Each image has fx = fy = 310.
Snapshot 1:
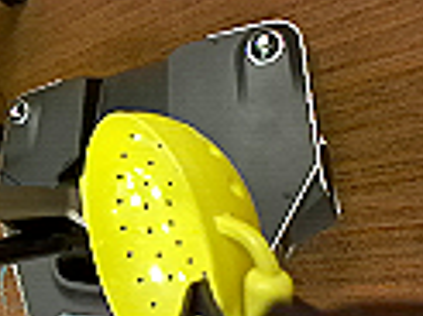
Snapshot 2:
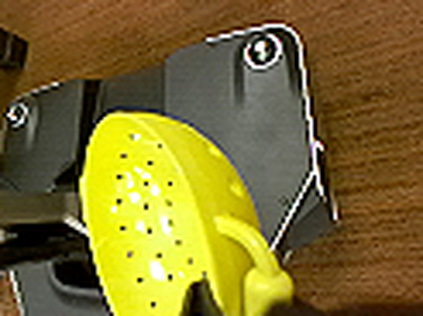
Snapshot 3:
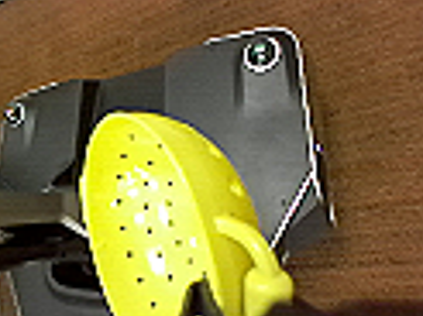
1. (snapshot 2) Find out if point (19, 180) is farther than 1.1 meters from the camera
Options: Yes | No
No
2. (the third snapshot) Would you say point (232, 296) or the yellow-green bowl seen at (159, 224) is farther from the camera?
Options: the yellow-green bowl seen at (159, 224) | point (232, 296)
the yellow-green bowl seen at (159, 224)
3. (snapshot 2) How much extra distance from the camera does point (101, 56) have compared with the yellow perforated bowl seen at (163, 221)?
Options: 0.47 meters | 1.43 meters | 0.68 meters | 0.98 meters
0.68 meters
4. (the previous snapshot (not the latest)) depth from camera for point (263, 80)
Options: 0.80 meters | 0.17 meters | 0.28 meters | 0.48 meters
0.48 meters
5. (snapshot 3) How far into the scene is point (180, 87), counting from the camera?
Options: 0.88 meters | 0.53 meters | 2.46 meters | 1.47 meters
0.53 meters
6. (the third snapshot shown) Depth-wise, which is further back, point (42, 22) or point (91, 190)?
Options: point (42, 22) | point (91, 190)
point (42, 22)
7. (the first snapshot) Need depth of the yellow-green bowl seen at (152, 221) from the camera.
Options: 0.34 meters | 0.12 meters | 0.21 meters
0.21 meters
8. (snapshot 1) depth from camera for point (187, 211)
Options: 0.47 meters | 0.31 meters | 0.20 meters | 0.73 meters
0.20 meters
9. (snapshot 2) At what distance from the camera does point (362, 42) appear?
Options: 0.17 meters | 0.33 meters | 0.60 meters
0.60 meters
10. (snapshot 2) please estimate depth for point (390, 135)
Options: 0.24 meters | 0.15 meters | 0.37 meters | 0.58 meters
0.58 meters
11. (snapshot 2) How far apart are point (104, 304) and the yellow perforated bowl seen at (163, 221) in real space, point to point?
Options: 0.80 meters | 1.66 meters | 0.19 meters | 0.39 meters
0.39 meters
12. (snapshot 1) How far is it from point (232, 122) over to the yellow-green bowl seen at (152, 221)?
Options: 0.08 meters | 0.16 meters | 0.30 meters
0.30 meters
